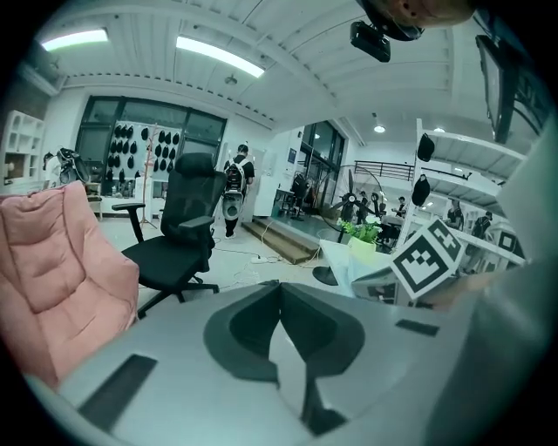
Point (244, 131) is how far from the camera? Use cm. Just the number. 281
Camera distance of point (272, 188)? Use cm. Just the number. 331
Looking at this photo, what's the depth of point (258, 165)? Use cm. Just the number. 294
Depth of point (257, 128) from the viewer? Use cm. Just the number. 299
